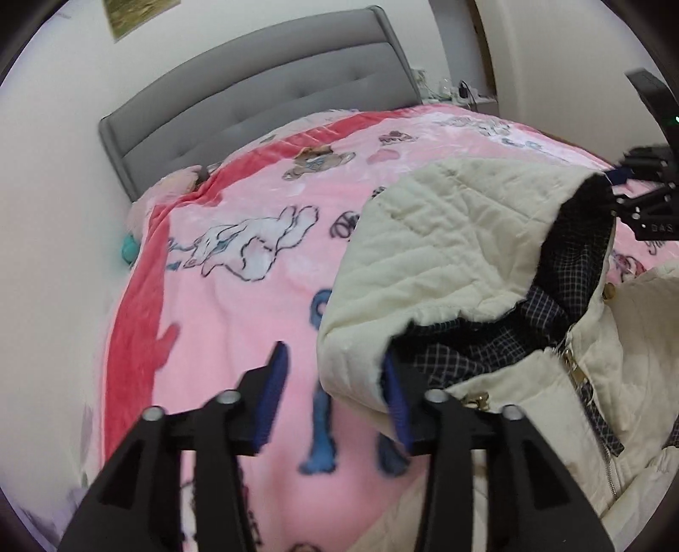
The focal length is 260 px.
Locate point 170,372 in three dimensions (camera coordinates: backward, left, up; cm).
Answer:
(-26.7, 20.9, -10.8)

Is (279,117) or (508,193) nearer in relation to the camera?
(508,193)

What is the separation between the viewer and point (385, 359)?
0.324 ft

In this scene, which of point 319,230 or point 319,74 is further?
point 319,74

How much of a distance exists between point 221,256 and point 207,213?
0.28 m

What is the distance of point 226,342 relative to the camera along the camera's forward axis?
27.5 centimetres

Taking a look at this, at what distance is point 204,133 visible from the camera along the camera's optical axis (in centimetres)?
90.2

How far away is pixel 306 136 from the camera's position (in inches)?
30.01

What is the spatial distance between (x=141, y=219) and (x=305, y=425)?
92.6 centimetres

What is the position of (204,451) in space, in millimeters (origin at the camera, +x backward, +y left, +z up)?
(-51, 34, -42)

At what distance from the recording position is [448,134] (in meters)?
0.53

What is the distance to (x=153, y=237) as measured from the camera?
0.59 metres

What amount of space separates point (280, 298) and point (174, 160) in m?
1.07

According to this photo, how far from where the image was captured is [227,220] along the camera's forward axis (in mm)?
539

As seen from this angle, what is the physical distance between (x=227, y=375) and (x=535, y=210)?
312 millimetres

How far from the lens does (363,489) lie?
0.14 m

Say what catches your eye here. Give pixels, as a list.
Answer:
- cream quilted jacket [450,238]

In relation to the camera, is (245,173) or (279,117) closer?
(245,173)
